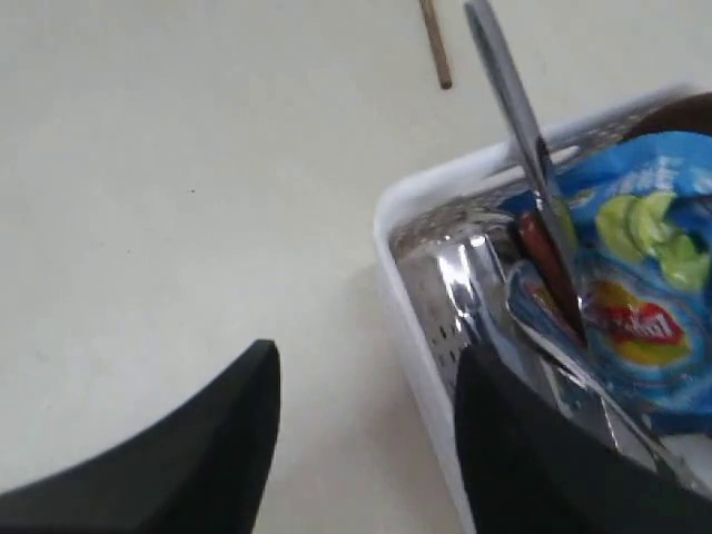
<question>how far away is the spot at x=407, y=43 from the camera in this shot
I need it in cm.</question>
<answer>30.3 centimetres</answer>
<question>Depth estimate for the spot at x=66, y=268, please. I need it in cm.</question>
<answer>25.9 centimetres</answer>
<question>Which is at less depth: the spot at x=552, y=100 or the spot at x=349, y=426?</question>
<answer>the spot at x=349, y=426</answer>
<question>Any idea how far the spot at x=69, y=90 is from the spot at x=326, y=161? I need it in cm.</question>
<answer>13.5 centimetres</answer>
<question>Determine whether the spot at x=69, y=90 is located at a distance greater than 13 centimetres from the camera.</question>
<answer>yes</answer>
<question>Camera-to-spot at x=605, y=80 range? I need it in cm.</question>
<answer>30.8 centimetres</answer>
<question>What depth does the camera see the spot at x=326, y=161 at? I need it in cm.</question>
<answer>28.2 centimetres</answer>
